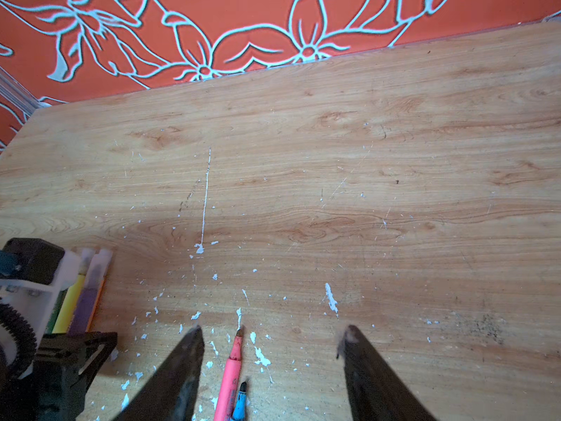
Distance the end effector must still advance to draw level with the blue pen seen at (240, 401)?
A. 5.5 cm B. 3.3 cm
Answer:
A
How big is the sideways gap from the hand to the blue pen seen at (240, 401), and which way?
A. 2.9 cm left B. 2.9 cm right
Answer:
A
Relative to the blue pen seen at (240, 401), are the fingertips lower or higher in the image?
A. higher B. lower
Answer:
A
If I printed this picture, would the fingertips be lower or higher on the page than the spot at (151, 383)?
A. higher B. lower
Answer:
A
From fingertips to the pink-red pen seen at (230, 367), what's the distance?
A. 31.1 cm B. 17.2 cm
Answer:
B
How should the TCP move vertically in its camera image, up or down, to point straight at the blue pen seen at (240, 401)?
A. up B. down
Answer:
B
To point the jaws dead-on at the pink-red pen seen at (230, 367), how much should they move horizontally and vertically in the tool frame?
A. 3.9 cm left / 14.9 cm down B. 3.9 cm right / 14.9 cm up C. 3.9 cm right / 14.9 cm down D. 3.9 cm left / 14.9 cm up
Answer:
A
